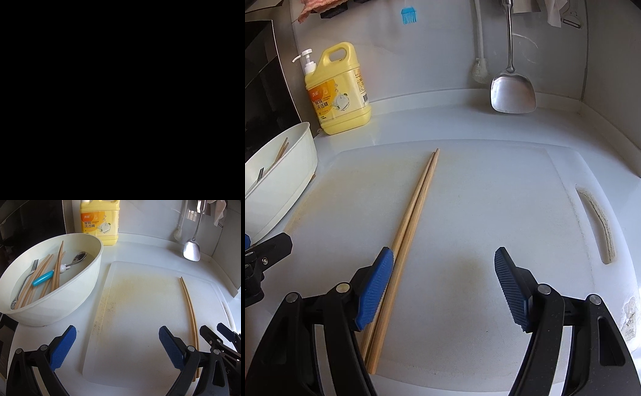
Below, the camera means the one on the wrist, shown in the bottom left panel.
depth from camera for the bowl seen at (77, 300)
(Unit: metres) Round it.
0.15 metres.
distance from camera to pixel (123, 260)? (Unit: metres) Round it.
0.29 metres.
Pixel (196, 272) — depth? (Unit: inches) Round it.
12 inches.
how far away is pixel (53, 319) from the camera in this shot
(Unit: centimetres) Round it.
14 centimetres.
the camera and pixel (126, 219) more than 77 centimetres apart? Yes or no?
No.
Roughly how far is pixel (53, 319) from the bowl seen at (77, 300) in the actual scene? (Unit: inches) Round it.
2 inches.
